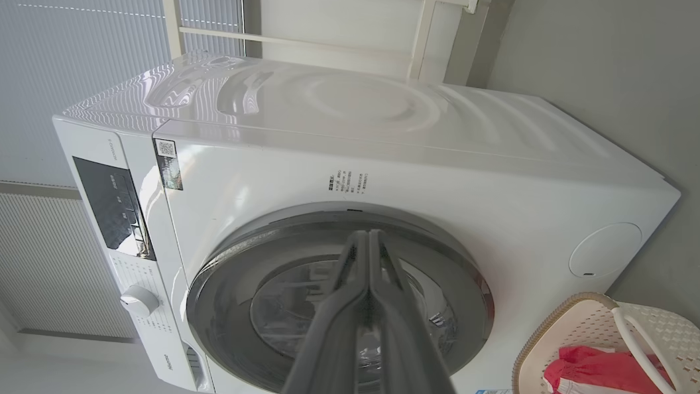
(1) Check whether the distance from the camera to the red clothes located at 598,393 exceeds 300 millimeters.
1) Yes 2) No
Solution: 1
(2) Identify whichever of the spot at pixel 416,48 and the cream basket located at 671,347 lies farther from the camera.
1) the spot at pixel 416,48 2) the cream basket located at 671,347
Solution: 1
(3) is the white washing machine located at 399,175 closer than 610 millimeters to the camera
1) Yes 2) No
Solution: 1
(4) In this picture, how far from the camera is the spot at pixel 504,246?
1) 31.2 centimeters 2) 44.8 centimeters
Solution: 2
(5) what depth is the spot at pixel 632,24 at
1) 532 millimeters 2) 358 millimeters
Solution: 1
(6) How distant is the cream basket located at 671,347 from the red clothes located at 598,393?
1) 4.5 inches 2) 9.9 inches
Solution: 1
